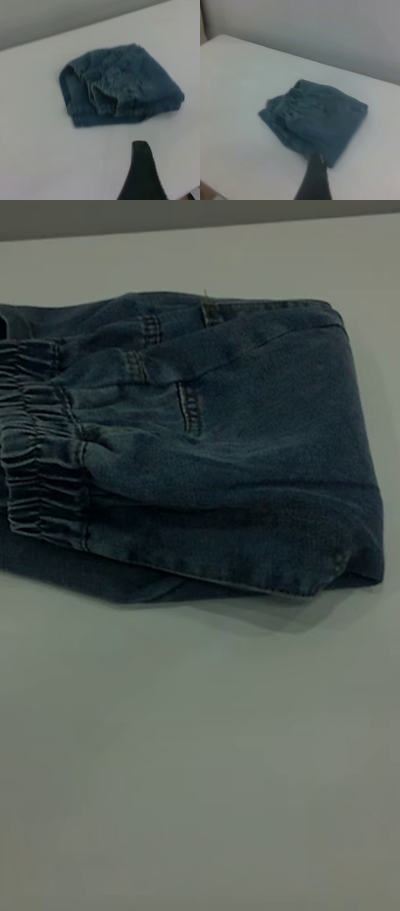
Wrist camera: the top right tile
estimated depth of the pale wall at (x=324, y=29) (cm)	94.3
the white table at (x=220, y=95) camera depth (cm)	80.1
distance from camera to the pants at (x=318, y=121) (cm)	65.2
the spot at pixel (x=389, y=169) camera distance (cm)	60.2
